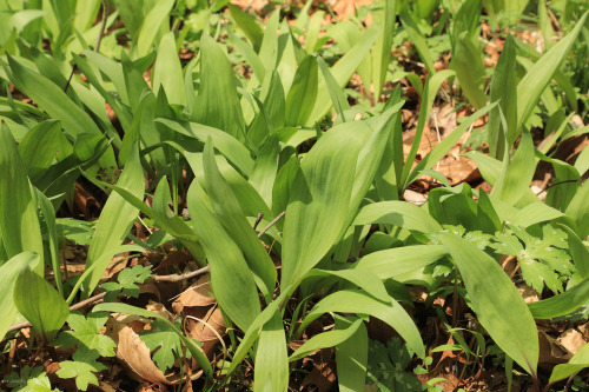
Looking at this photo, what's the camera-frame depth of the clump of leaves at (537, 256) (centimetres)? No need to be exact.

Depth: 76 cm.

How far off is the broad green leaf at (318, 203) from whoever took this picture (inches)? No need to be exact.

Depth: 30 in.

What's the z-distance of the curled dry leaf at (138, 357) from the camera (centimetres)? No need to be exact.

The camera is 78 cm from the curled dry leaf at (138, 357).

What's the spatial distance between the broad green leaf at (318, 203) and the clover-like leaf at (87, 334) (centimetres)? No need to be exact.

Best guess: 23 cm.

